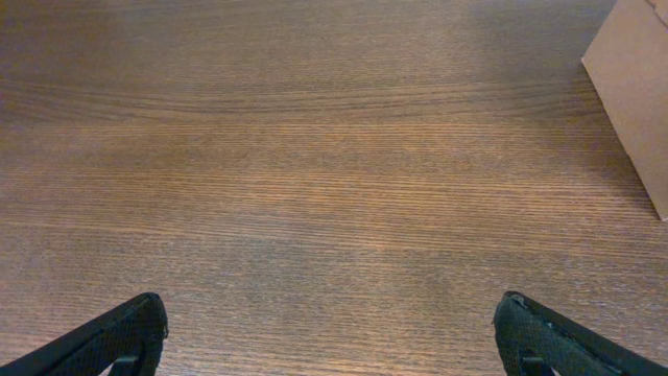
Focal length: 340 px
[request] Where's the box near (624, 59) relative to you, gripper frame, all three ways?
[reply] Right by 178 millimeters, up by 53 millimeters, forward by 150 millimeters
